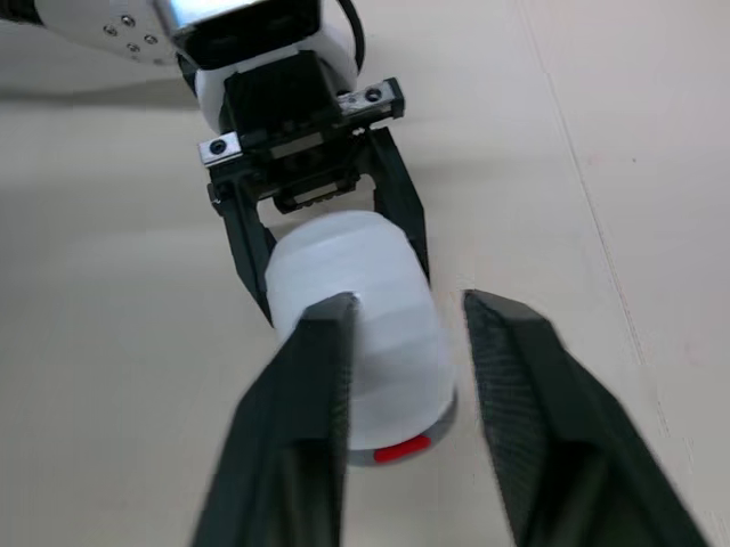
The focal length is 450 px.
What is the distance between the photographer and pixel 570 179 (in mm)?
227

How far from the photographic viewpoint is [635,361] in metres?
0.189

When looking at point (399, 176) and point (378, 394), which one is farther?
point (399, 176)

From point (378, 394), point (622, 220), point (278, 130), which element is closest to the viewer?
point (378, 394)

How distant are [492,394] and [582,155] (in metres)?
0.197

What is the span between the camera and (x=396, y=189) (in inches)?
6.14

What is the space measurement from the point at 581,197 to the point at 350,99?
13.3cm

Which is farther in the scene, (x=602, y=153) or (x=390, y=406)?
(x=602, y=153)

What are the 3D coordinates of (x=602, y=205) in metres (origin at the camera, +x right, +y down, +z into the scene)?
(0.119, -0.034, 0.222)

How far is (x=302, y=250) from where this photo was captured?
11.9cm

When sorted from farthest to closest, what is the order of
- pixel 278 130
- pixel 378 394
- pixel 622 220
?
pixel 622 220 > pixel 278 130 > pixel 378 394

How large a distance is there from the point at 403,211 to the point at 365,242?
41 millimetres

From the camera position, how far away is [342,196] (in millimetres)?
213

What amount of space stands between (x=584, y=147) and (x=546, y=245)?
6.8cm

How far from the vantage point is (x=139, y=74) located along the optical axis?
0.237 m

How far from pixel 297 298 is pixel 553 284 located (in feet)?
0.448

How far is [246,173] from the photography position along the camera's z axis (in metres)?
0.158

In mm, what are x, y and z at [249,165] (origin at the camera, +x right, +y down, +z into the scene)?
(-42, -39, 159)

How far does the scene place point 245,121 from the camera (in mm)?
150

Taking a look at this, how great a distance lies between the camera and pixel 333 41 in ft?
0.527

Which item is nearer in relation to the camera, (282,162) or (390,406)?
(390,406)

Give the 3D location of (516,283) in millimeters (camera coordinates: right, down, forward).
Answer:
(68, 4, 201)

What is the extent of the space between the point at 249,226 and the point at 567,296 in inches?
5.56
